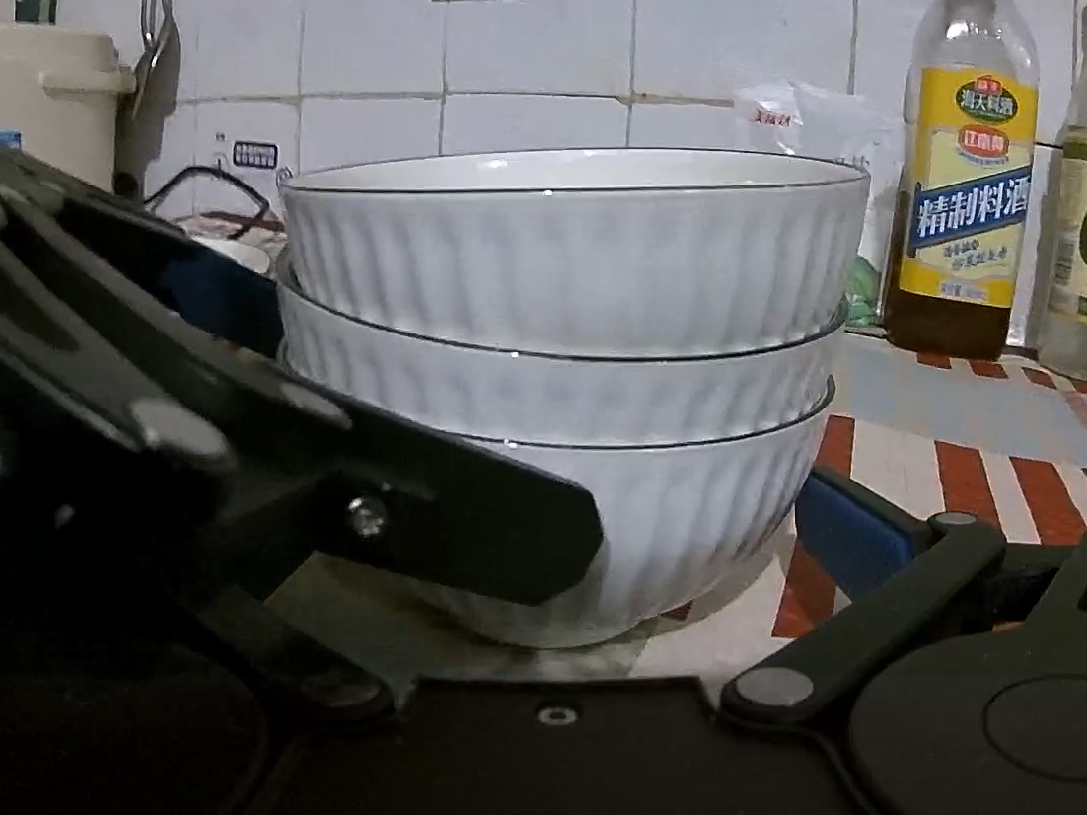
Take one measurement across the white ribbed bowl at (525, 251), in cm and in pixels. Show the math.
Actual size ≈ 8.9 cm
Edge pixels: (291, 253), (854, 253)
Size in the image = 854 - 291 = 563 px
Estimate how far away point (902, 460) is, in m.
0.243
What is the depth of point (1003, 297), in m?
0.364
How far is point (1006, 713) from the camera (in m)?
0.045
